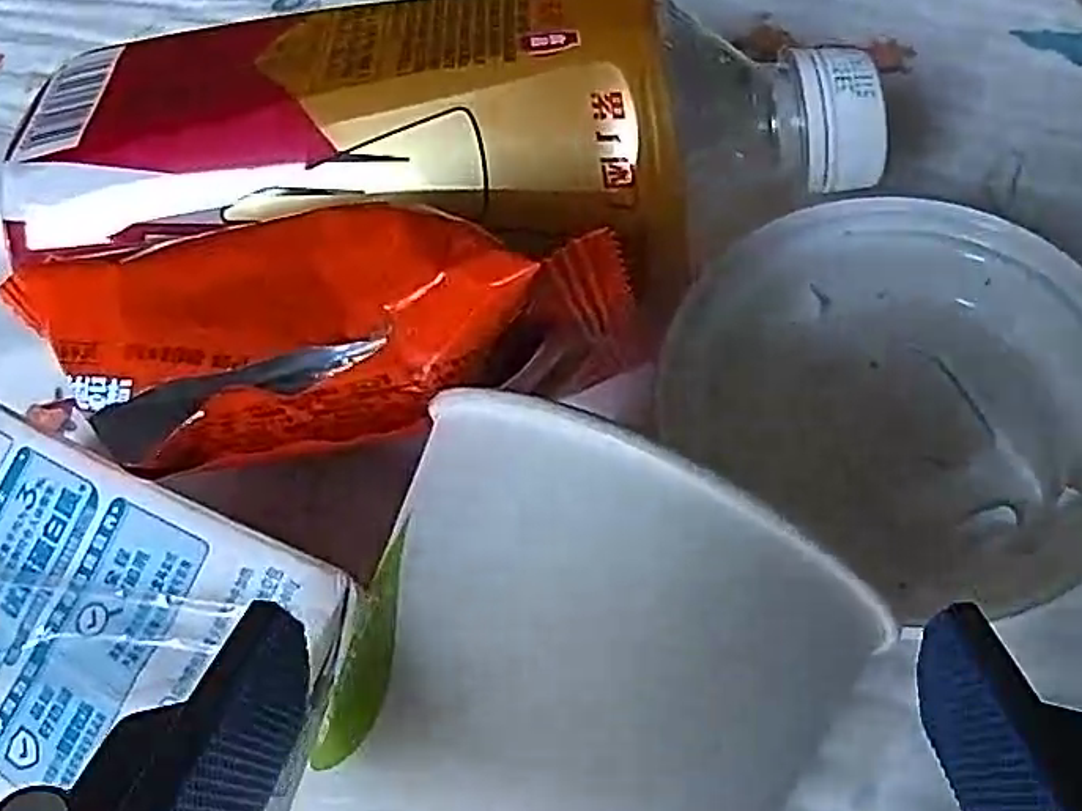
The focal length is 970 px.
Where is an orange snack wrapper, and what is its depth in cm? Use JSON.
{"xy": [427, 301], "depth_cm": 12.7}
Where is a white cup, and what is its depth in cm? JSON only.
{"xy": [592, 677], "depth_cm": 10.5}
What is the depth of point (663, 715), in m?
0.105
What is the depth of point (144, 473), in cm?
15.2
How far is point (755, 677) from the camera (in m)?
0.109
